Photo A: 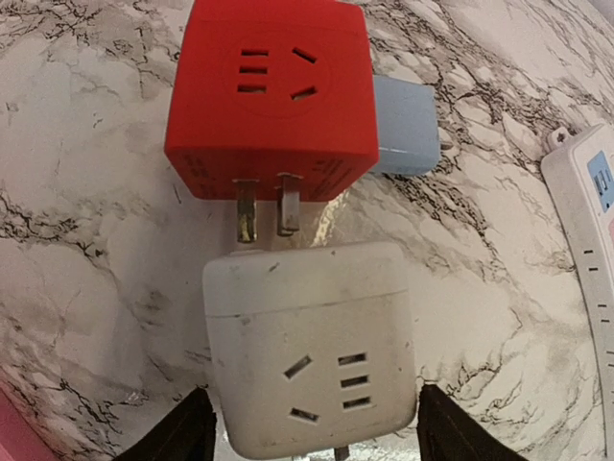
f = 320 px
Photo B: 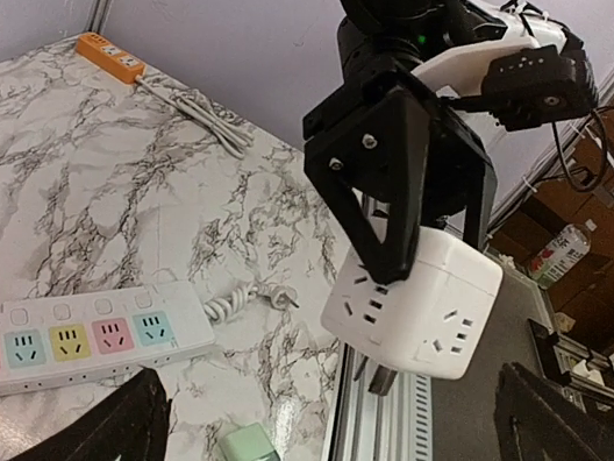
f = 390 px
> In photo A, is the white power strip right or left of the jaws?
right
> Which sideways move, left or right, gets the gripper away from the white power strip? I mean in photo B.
right
